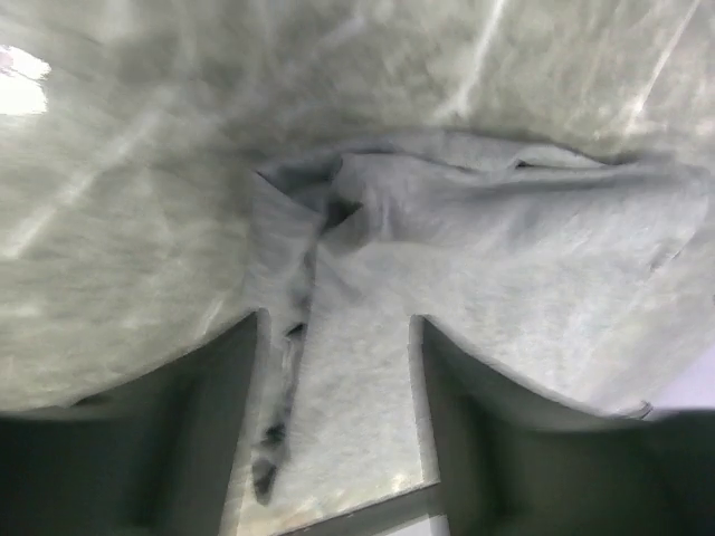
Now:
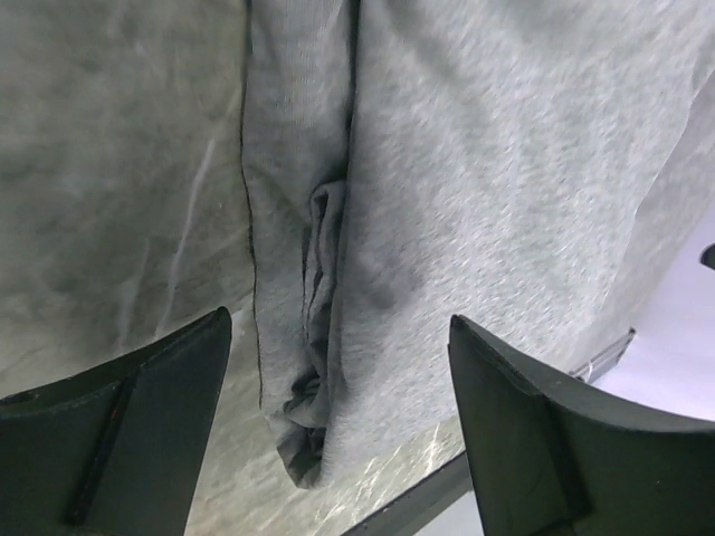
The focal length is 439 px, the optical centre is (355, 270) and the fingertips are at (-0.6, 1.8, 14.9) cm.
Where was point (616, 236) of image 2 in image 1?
[562, 366]
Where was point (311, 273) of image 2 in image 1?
[283, 372]
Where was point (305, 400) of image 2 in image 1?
[273, 444]
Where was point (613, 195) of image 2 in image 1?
[556, 342]
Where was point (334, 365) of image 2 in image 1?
[286, 439]
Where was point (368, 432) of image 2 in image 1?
[306, 483]
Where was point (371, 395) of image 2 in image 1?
[309, 462]
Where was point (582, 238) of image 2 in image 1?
[523, 369]
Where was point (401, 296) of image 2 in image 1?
[337, 408]
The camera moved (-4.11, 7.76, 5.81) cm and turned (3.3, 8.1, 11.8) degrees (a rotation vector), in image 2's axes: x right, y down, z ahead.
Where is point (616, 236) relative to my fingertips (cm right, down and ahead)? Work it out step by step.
Match in image 1: (562, 366)
Lens distortion: small
Without the rotation = (562, 366) rotated by (-3.3, -8.1, -11.8) degrees = (509, 350)
Shift in y = 350 - 236 = 114 px
Pixels from centre = 350 - 270 = 80 px
Depth = (focal length * move down - pixels from centre * move ahead) / shift = (439 * 7.76 - 80 * 5.81) / 114 = (3406.64 - 464.8) / 114 = 2941.84 / 114 = 25.8 cm
Right of the camera ≈ 15.5 cm
Down from the camera ≈ -2.1 cm
Offset = (right, down, depth) - fingertips = (15.5, -2.1, 25.8) - (-0.6, 1.8, 14.9) = (16.1, -3.9, 10.9) cm
Between the fingers? no
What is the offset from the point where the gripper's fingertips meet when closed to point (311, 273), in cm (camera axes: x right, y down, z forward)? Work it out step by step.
Match in image 1: (283, 372)
Lens distortion: small
Without the rotation = (283, 372) rotated by (-3.3, -8.1, -11.8) degrees = (243, 422)
Shift in y = 422 - 273 = 149 px
Pixels from centre = 422 - 270 = 152 px
Depth = (focal length * move down - pixels from centre * move ahead) / shift = (439 * 7.76 - 152 * 5.81) / 149 = (3406.64 - 883.12) / 149 = 2523.52 / 149 = 16.9 cm
Right of the camera = (x - centre x) * depth / focal length = (311 - 355) * 16.9 / 439 = -1.7 cm
Down from the camera = (y - centre y) * depth / focal length = (273 - 270) * 16.9 / 439 = 0.1 cm
Offset = (right, down, depth) - fingertips = (-1.7, 0.1, 16.9) - (-0.6, 1.8, 14.9) = (-1.1, -1.7, 2.0) cm
Between the fingers? no
